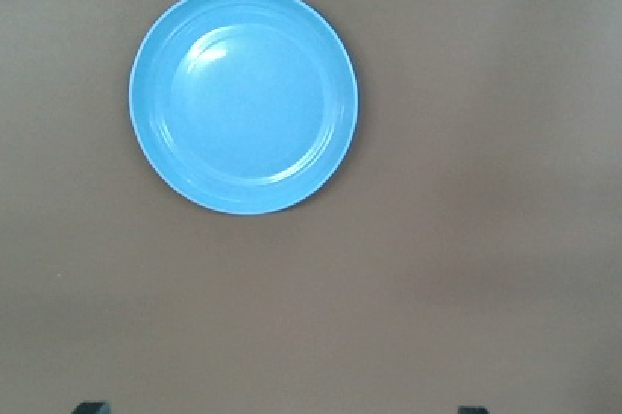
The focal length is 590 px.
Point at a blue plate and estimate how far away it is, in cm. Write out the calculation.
Location: (241, 84)
Opposite edges: (161, 17), (325, 181)
Size in the image = √((325 − 161)² + (181 − 17)²) = 232 px
Real size ≈ 20.0 cm
Distance from the camera = focal length × real size / size in the image = 590 × 20.0 / 232 = 50.9 cm
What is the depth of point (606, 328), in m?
0.573
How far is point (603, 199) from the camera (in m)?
0.545
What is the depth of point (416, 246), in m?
0.558
